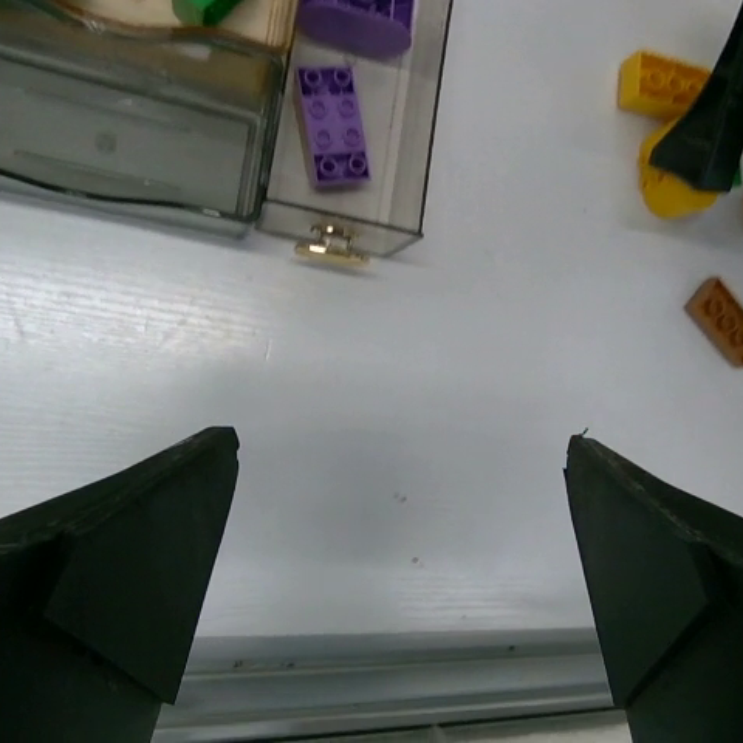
Would the narrow bin at (392, 155) need to travel left to come in line with the gripper, which stays still?
A: Yes B: No
B
In what sideways direction, relative to this photo, does the wider bin at (99, 140) have to be moved to line up with the gripper?
A: right B: left
A
The containers at (260, 172): which way does the wider bin at (99, 140) have to move to get there, right or left?
A: left B: right
B
